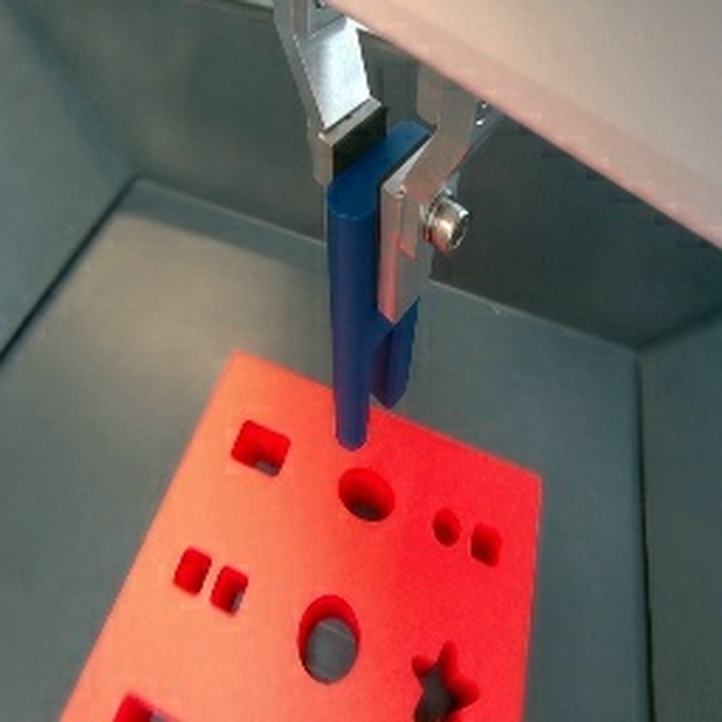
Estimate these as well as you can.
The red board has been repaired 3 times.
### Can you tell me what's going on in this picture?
A metal gripper is holding a blue two-pronged piece above a red board with variously shaped holes, inside a grey bin.

### Find the distance between the point at (x=695, y=486) and the camera. I need it in mm. No need to be exact.
313 mm.

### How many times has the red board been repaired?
3 times

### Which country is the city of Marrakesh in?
Marrakesh is in Morocco.

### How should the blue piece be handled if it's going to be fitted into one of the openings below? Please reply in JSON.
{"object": "blue piece", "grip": "hold it firmly by its upper part", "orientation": "keep the prongs pointing down", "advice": "line the prongs up with a matching pair of holes, then lower it slowly without forcing it"}

### Measured from the camera, is the block at (x=311, y=565) farther than the point at (x=698, y=283)?
Nope.

